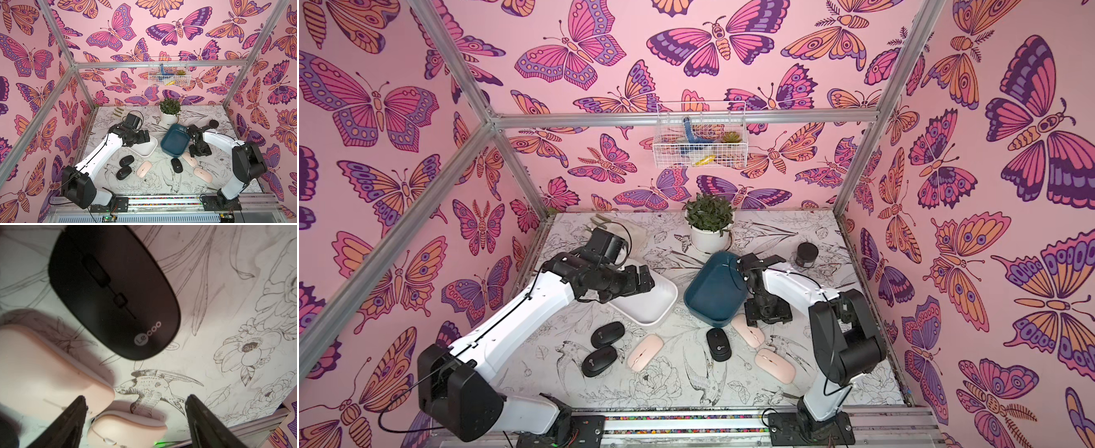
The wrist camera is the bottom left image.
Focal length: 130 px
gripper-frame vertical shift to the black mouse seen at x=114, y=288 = 73 mm up
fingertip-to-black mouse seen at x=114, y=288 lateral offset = 13 mm to the left
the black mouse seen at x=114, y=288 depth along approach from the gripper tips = 15 mm
